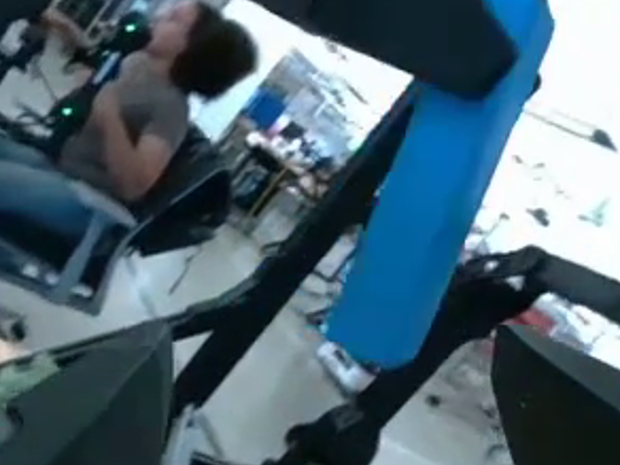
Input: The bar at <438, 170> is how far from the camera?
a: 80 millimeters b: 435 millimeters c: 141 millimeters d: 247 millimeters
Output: c
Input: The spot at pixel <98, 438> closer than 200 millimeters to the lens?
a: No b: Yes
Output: b
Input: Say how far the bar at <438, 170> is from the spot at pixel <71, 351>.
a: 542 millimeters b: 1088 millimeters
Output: a
